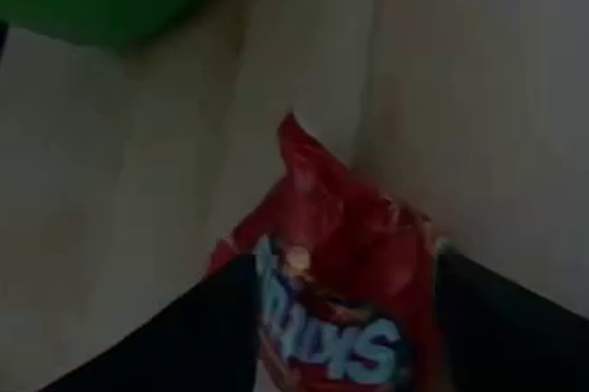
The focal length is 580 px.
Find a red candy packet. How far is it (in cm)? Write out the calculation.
Position in the image: (342, 244)
Opposite edges: (272, 379), (429, 223)
Apparent span = sqrt((429 - 272)^2 + (379 - 223)^2) = 221 px
Real span ≈ 4.9 cm
Depth = focal length * real span / apparent span = 580 * 4.9 / 221 = 12.9 cm
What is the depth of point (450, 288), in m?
0.096
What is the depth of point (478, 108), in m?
0.140
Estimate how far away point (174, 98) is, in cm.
20.0
